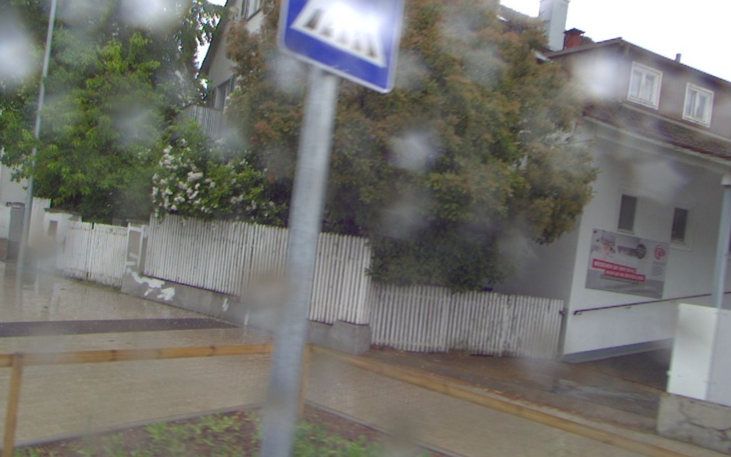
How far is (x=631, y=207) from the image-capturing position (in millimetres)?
12222

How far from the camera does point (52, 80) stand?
17.3 m

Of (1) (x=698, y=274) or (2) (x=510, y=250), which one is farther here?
(1) (x=698, y=274)

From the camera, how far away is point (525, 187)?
891cm

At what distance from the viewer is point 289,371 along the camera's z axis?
7.56 meters

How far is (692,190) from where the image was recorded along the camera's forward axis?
12.7m

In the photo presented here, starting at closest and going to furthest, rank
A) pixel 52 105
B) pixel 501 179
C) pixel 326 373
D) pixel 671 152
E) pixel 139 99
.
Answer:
pixel 326 373 < pixel 501 179 < pixel 671 152 < pixel 52 105 < pixel 139 99

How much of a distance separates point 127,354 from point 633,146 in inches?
321

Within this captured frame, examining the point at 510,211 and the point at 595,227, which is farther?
the point at 595,227

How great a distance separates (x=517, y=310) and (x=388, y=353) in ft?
8.85

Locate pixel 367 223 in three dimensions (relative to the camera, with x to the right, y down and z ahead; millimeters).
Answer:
(30, -60, 9161)

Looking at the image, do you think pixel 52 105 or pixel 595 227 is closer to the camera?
pixel 595 227

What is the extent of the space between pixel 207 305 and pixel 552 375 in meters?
5.80

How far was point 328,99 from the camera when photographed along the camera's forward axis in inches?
126

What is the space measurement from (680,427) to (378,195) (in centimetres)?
426

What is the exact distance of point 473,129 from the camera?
28.6 ft

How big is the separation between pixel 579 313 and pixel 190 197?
275 inches

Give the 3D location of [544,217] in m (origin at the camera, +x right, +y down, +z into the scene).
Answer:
(2.47, -0.13, 9.13)

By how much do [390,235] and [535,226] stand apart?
81.6 inches

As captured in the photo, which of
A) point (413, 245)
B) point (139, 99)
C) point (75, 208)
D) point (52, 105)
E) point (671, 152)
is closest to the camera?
point (413, 245)

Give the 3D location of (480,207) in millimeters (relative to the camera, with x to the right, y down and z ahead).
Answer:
(1525, -262, 8755)

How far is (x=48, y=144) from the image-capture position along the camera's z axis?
15902 mm

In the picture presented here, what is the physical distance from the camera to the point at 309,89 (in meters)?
3.18
